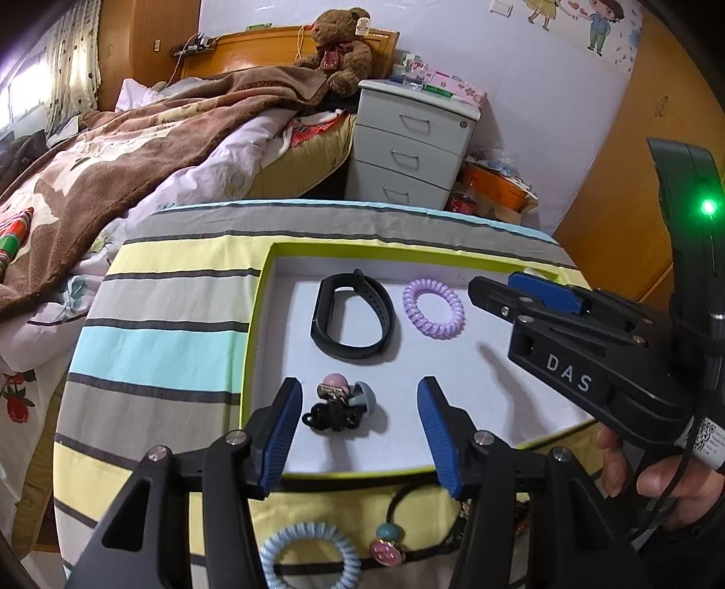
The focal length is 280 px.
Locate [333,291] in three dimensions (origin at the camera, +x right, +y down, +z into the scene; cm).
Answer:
(-1.7, -1.4, 19.0)

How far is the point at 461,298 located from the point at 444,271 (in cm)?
2.8

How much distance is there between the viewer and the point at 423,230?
285 mm

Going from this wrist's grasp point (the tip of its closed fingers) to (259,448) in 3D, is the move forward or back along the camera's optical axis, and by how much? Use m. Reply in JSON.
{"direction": "back", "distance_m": 0.058}

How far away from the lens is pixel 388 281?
0.225 meters

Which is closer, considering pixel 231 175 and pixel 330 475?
pixel 330 475

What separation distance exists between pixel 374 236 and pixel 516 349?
19.5cm

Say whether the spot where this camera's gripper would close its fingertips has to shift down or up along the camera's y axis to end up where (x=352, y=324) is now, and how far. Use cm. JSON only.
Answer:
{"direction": "up", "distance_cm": 2.6}

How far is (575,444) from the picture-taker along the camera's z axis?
0.159m

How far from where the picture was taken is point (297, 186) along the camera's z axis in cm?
74.6

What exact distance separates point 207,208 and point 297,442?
25.6cm

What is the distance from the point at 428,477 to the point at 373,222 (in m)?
0.236

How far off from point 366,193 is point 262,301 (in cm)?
95.1

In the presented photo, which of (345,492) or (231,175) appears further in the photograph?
(231,175)

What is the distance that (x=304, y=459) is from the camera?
0.136m

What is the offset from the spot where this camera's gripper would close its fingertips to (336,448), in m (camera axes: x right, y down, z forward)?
(-0.012, 0.042, 0.012)

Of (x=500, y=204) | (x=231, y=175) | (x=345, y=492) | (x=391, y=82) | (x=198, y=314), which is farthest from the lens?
(x=500, y=204)

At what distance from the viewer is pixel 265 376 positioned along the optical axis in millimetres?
160

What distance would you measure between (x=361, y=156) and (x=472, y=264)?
852 millimetres

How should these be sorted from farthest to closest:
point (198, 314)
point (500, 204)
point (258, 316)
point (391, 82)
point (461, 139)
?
point (500, 204)
point (391, 82)
point (461, 139)
point (198, 314)
point (258, 316)

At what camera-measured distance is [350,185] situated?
3.268 ft

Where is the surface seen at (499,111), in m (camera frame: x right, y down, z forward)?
(0.636, -0.907, 0.900)

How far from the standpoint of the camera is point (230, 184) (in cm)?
45.5

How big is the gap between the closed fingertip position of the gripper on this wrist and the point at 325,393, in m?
0.026

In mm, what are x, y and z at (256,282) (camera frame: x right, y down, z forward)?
(-79, -23, 206)

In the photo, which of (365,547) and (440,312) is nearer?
(365,547)

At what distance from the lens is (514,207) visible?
1.007m
